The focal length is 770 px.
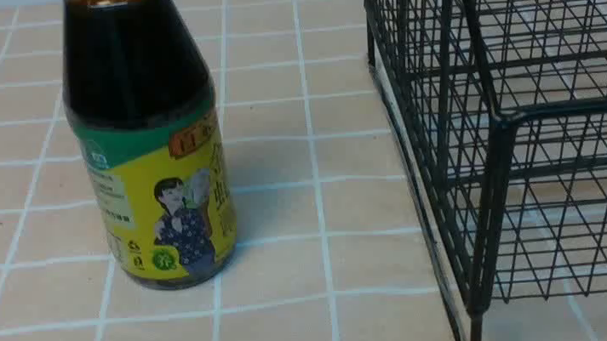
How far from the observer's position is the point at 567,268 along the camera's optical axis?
322 millimetres

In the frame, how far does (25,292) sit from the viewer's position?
0.331 meters

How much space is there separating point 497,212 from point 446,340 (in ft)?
0.298

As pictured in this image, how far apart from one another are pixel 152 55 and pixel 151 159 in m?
0.038

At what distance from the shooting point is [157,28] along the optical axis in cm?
26.3

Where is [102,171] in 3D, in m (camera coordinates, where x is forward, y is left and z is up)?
(0.284, 0.074, 0.000)

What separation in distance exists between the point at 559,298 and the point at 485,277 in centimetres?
8.1

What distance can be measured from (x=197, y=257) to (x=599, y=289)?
16.5cm

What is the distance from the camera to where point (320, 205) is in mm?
368

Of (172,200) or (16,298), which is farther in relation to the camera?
(16,298)

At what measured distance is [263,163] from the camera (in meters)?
0.397

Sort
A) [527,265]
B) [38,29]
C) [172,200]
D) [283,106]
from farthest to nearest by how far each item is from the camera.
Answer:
[38,29] → [283,106] → [527,265] → [172,200]

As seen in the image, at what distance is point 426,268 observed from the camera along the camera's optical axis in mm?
329

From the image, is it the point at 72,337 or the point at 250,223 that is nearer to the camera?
the point at 72,337

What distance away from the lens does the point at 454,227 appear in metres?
0.282

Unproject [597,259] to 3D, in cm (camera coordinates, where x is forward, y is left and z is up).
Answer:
(32.6, -12.4, -3.8)

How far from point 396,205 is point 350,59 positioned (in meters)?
0.142

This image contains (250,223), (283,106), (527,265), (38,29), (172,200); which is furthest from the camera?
(38,29)

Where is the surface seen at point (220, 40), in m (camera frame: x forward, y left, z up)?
(0.508, 0.054, 0.085)

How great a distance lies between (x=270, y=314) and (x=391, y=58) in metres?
0.154

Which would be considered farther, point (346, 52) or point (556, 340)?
point (346, 52)

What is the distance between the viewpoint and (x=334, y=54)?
0.482m

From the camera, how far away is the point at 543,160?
37.7cm
